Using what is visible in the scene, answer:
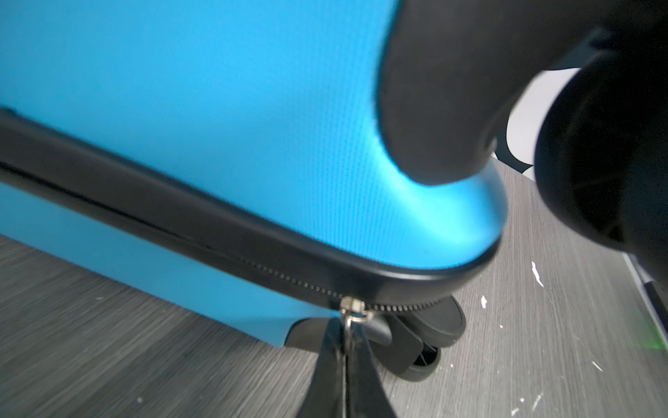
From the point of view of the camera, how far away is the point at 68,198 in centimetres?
7.3

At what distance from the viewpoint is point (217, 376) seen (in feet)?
0.45

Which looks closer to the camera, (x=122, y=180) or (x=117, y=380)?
(x=122, y=180)

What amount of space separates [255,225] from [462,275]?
0.06 metres

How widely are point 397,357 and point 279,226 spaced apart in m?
0.13

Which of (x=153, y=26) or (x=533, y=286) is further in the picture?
(x=533, y=286)

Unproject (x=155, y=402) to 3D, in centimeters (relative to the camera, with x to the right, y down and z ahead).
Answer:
(-9.7, 9.8, 12.2)

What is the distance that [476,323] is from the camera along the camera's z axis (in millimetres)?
217

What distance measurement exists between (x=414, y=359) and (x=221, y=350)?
0.12 meters

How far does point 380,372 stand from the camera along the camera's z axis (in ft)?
0.54

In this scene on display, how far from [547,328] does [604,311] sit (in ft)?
0.39

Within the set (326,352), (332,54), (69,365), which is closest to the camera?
(332,54)

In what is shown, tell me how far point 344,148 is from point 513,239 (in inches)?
14.79

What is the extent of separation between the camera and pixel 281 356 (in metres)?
0.15

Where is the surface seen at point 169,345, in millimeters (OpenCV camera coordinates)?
(-101, 80, 138)

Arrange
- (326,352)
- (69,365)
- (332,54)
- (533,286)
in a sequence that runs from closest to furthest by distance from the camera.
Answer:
1. (332,54)
2. (326,352)
3. (69,365)
4. (533,286)

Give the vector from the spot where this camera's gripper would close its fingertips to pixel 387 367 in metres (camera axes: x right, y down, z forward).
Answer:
(0.032, 0.051, 0.060)

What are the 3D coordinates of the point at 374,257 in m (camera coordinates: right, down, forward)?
(0.009, 0.014, 0.062)

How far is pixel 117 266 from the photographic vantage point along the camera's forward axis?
122mm

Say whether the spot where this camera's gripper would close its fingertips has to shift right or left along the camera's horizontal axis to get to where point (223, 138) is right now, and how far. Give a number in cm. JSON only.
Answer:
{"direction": "left", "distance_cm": 2.6}

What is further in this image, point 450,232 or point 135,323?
point 135,323

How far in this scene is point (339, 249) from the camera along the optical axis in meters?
0.06

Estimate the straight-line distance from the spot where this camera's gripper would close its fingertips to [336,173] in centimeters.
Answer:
7.0

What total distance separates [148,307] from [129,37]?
0.517 feet

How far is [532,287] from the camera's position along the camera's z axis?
27.5cm

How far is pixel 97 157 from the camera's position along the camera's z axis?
6.0 cm

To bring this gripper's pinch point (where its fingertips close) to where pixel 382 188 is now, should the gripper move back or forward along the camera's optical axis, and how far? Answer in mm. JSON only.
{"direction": "back", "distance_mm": 40}
